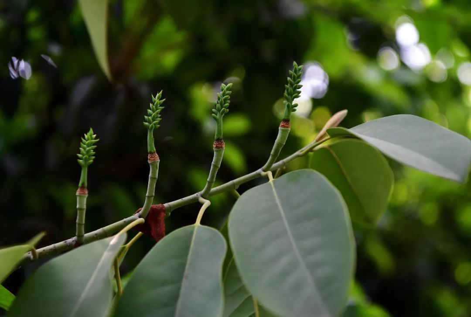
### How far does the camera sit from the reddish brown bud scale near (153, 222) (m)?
0.310 m

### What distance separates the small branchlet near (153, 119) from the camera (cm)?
28.4 cm

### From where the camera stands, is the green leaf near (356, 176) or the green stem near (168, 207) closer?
The green stem

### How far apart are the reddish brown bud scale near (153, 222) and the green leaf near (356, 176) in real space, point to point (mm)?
112 mm

